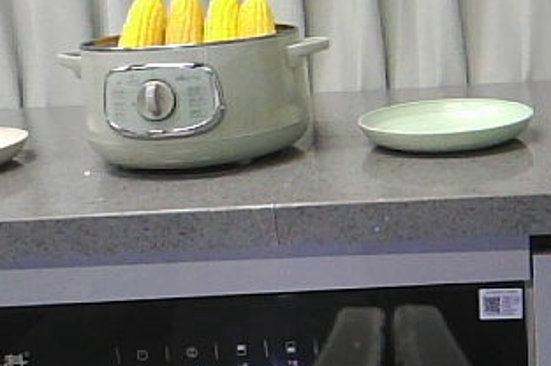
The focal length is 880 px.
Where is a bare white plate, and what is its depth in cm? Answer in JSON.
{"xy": [416, 136], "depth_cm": 90.0}
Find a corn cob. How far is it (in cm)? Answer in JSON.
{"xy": [185, 18], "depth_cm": 102.4}
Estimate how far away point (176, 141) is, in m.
0.87
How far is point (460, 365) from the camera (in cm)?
10.0
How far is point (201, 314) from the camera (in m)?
0.81
